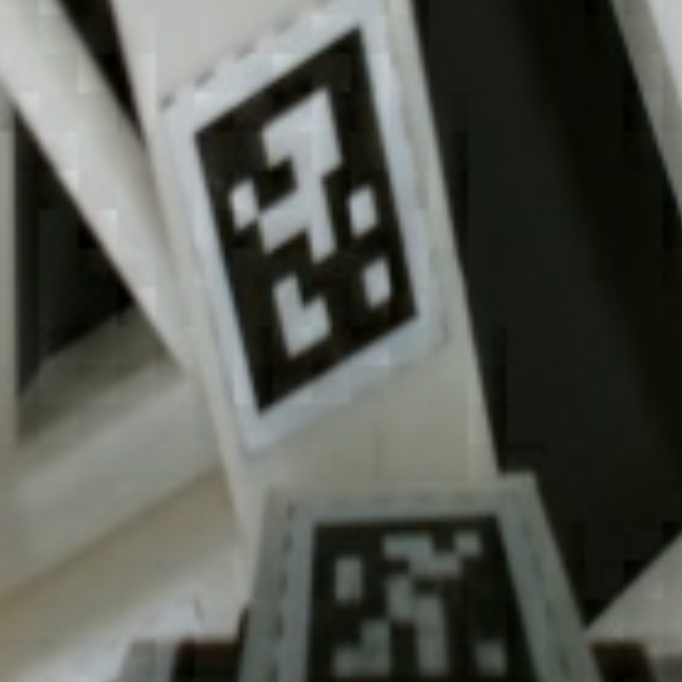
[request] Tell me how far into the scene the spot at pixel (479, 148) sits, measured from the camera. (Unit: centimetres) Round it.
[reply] Roughly 18 centimetres.
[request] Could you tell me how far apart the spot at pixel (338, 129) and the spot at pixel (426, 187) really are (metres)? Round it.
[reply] Straight line: 0.01 metres.
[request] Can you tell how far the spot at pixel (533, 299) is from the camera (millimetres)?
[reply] Maybe 190 millimetres.
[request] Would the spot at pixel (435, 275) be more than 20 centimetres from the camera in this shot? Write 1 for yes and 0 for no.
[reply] 0
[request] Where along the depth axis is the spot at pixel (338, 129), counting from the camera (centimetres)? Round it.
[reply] The camera is 8 centimetres from the spot at pixel (338, 129).
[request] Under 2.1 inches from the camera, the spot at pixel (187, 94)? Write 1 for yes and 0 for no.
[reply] 0
